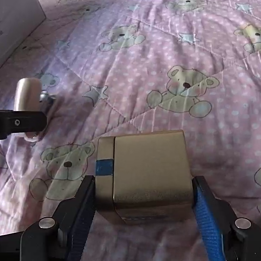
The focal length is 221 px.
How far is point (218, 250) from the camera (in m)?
0.064
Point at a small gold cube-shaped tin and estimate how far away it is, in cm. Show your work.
Position in the image: (149, 173)
Edges: (95, 181), (191, 173)
Apparent span = sqrt((191 - 95)^2 + (181 - 173)^2) = 96 px
Real span: about 5.0 cm
Depth = focal length * real span / apparent span = 221 * 5.0 / 96 = 11.5 cm
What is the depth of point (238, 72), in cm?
20.4
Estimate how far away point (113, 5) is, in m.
0.342
